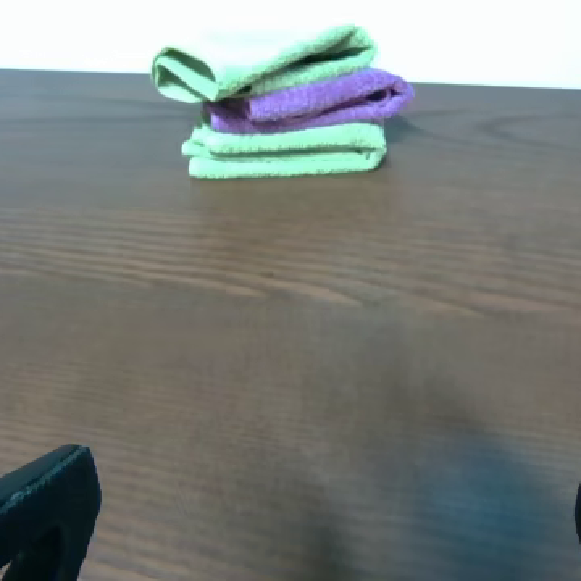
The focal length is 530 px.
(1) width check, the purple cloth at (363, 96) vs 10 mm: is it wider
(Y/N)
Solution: Y
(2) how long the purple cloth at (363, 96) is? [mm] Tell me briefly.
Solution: Maybe 162 mm.
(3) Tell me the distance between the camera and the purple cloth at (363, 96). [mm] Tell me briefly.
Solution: The depth is 412 mm.
